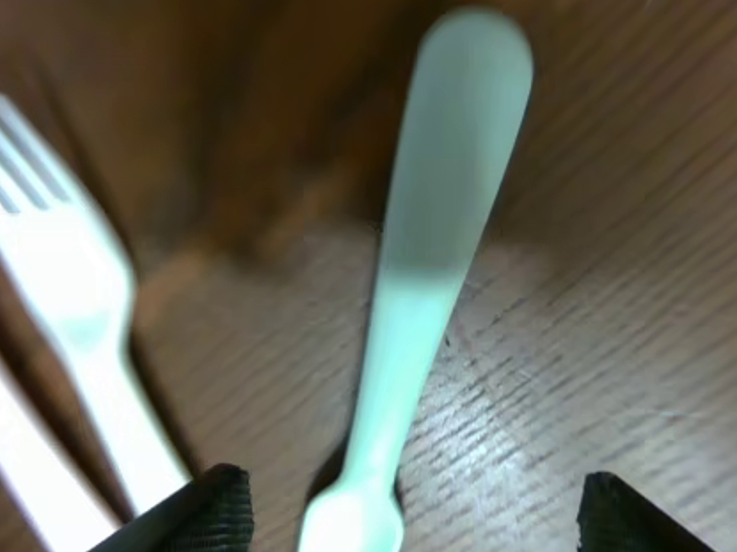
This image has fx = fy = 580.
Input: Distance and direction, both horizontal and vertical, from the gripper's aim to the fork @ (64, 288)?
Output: left 3.2 inches and up 0.7 inches
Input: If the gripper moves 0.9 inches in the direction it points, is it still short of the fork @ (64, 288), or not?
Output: yes
